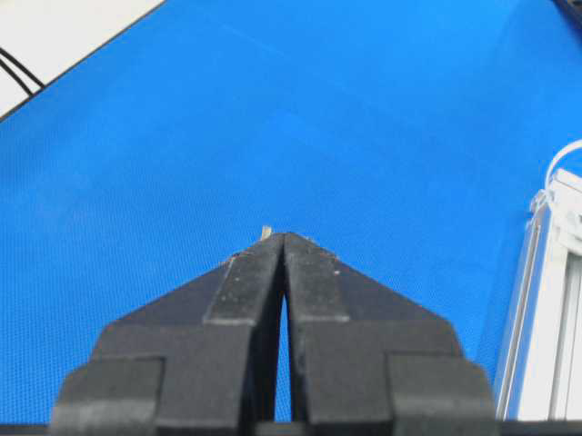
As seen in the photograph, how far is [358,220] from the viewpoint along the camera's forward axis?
329 millimetres

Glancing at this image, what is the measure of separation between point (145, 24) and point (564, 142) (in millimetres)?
293

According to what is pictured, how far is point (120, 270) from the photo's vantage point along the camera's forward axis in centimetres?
28.6

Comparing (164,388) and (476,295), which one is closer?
(164,388)

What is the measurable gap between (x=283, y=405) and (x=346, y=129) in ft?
0.61

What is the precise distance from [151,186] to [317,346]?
25.6 centimetres

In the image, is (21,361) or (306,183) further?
(306,183)

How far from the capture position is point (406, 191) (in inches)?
13.71

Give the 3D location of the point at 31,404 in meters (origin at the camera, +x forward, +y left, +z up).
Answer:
(0.239, 0.104, -0.072)

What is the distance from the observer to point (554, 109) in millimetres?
412

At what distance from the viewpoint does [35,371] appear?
0.816ft

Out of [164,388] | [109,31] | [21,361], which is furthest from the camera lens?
[109,31]

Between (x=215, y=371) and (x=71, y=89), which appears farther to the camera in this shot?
(x=71, y=89)

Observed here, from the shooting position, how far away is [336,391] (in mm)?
71

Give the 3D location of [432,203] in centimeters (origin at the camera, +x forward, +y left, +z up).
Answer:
(34.6, -8.5, 1.4)

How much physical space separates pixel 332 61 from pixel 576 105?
17.6cm

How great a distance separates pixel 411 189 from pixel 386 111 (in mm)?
66

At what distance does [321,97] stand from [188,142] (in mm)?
96

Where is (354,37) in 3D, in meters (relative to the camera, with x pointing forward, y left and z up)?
(0.427, -0.048, 0.136)

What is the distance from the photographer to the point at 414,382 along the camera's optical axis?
0.236 feet

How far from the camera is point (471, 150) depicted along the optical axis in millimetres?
378

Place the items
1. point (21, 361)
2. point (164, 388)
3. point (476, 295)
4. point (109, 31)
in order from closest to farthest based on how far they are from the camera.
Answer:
point (164, 388), point (21, 361), point (476, 295), point (109, 31)

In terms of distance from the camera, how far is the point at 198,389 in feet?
0.23
